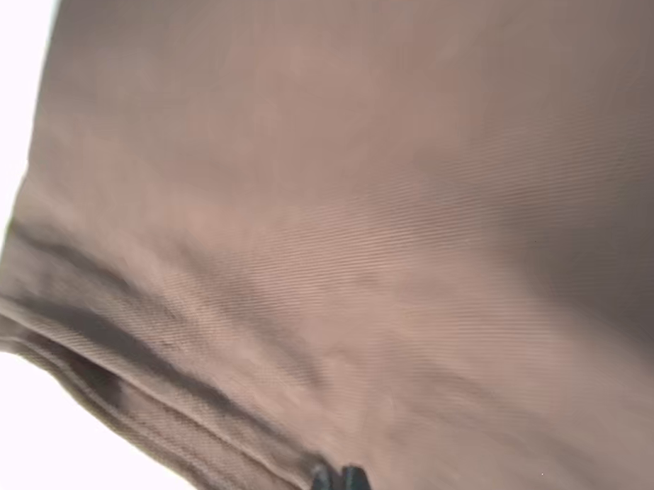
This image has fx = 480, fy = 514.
Does the fabric at <526, 144> lie beyond 7cm of the camera?
Answer:
yes
Does pixel <409, 168> lie beyond 8.7cm of the camera?
Answer:
yes
Does pixel <266, 302> lie beyond 35cm of the camera?
Answer:
no
